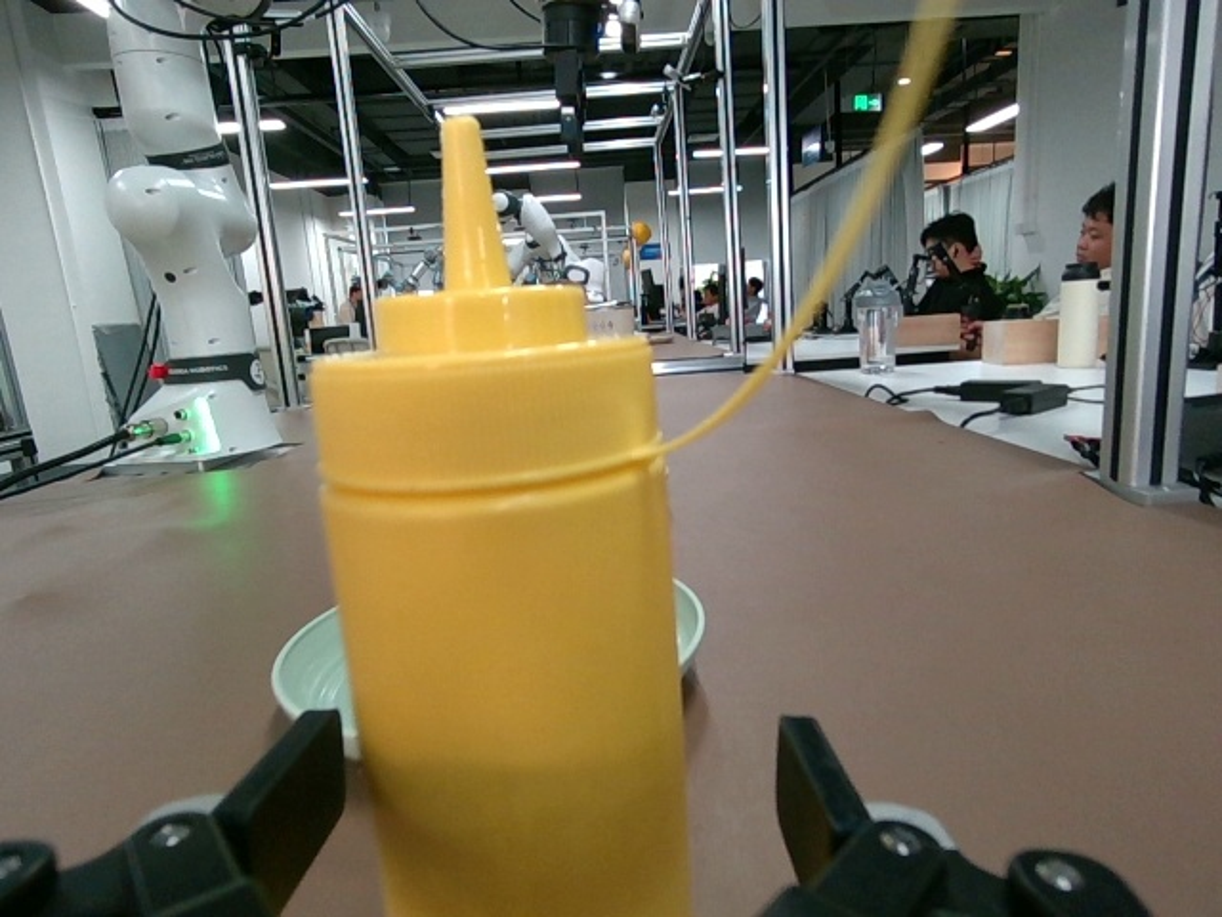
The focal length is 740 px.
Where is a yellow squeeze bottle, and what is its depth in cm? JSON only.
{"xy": [499, 516], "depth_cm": 10.8}
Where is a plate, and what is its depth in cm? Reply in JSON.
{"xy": [312, 667], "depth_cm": 33.8}
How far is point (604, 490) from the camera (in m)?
0.114
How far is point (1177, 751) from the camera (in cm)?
26.5
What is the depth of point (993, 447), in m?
0.782
